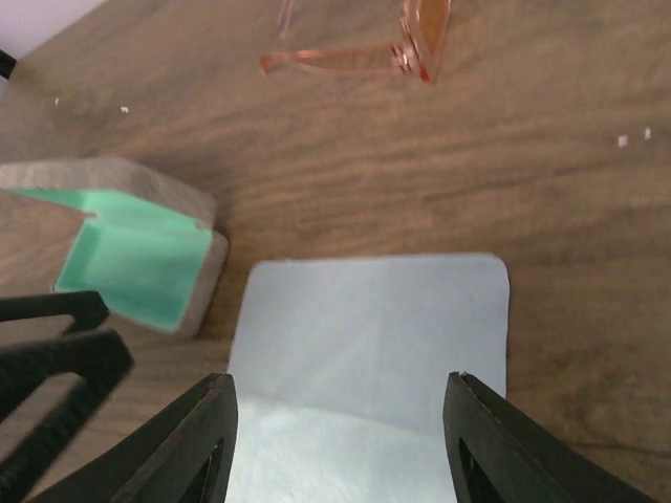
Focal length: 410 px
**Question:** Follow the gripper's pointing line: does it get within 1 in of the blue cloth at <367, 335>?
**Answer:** nope

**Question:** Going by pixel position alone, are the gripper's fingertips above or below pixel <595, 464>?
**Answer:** above

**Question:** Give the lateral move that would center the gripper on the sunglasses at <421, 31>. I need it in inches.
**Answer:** right by 1.6 in

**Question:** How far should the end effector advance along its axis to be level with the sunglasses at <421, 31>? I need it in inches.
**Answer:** 6.1 in

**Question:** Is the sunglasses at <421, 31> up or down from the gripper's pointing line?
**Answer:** up

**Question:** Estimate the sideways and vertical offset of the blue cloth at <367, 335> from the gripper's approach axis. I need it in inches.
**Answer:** right by 0.5 in and down by 1.7 in

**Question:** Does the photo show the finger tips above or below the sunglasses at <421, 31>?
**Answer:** below

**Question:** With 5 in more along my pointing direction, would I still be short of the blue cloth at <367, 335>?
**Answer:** nope

